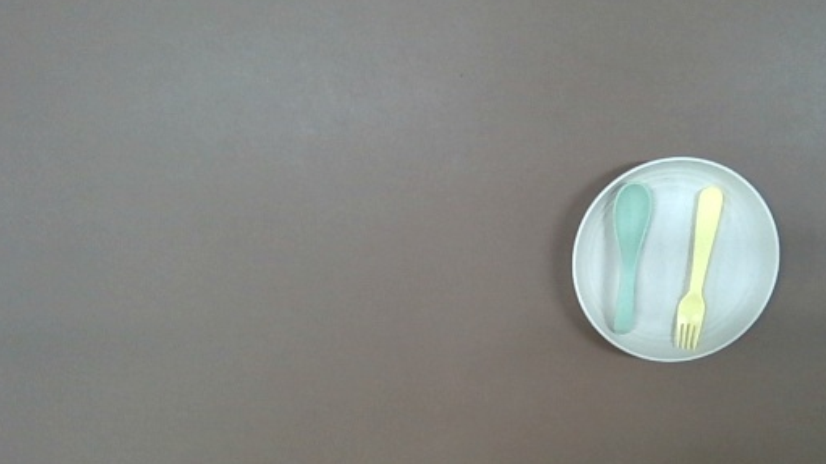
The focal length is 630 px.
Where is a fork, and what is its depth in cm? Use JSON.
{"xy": [694, 265], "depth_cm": 62.0}
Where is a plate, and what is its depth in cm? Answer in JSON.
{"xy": [742, 257], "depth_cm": 62.2}
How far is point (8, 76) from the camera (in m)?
0.586
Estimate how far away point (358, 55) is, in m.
0.585
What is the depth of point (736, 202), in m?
0.608
